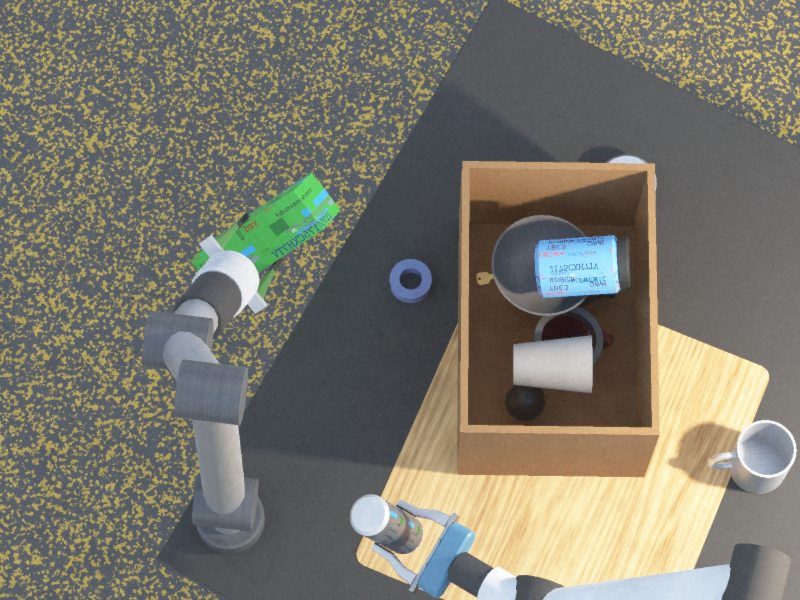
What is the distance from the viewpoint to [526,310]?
336.5 cm

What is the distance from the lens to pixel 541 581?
3062 mm

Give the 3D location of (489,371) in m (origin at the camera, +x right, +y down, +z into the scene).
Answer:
(0.126, 0.100, 3.499)

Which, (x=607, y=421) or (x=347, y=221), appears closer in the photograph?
(x=607, y=421)

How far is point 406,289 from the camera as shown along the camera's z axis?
11.555 feet

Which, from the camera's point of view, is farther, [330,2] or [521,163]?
[330,2]

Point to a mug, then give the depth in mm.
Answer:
(759, 457), 3458 mm

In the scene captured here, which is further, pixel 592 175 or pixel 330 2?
pixel 330 2

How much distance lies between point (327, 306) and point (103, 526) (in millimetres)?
943

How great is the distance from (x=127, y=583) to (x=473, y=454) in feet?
3.633

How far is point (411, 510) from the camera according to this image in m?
3.172

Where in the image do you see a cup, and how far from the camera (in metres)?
(554, 364), 3.300 metres

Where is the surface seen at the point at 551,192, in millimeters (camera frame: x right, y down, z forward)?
(210, -149, 3446)

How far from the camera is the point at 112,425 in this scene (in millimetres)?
4352

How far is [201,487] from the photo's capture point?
3.303m

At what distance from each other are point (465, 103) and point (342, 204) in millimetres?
880

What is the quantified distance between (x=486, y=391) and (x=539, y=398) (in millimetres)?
90

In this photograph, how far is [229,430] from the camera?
3.066 meters

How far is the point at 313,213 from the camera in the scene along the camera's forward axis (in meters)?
3.337
